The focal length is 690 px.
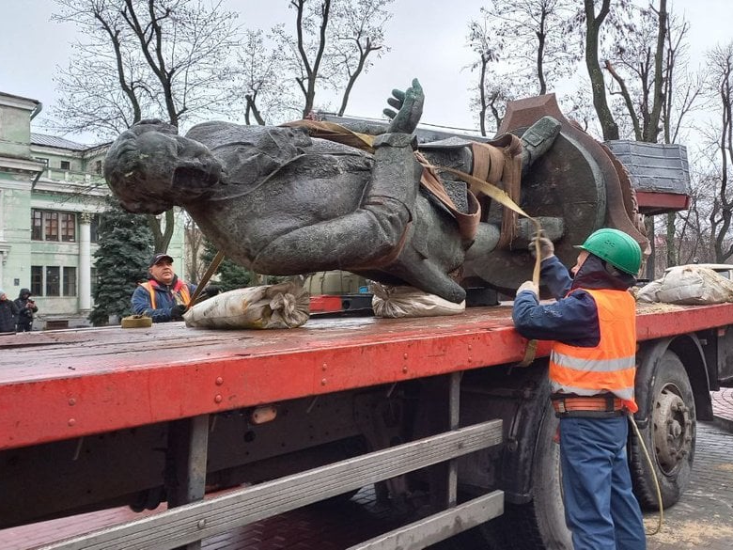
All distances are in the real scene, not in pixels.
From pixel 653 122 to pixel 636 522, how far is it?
1542 cm

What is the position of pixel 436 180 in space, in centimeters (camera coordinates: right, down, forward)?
(41, -56, 413)

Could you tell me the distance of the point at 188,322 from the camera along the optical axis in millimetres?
3722

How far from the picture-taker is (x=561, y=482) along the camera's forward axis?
3.68m

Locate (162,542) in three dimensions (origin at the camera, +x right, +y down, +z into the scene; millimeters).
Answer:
(-553, 725, 1860)

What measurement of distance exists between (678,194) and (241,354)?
19.3ft

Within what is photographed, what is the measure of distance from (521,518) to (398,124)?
2.12m

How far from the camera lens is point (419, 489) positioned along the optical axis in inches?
148

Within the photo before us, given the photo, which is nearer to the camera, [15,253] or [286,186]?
[286,186]

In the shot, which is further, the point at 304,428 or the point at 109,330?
the point at 109,330

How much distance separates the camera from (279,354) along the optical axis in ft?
7.07

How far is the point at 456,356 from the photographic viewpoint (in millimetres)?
2931

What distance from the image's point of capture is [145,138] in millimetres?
2904

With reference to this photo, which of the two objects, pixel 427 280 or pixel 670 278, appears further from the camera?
pixel 670 278

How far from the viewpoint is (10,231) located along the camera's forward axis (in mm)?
36145

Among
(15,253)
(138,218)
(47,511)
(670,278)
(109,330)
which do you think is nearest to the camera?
(47,511)

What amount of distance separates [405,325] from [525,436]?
0.80 meters

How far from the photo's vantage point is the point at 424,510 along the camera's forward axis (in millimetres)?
3542

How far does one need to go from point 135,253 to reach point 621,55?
15411 millimetres

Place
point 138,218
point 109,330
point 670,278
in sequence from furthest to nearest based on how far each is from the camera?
1. point 138,218
2. point 670,278
3. point 109,330

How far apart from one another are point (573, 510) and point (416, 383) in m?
0.93

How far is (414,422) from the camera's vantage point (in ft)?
11.4

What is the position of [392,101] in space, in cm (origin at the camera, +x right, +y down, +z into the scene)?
(15, -99, 394)
